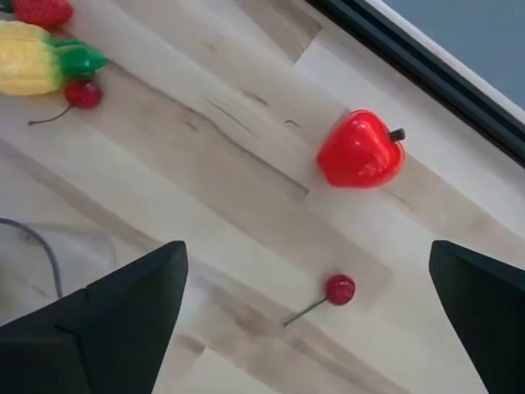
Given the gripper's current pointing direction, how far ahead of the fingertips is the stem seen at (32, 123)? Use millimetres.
167 mm
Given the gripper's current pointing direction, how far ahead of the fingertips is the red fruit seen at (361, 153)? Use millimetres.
146 mm
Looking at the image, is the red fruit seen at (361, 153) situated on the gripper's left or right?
right
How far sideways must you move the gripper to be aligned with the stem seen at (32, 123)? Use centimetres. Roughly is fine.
left: 20 cm
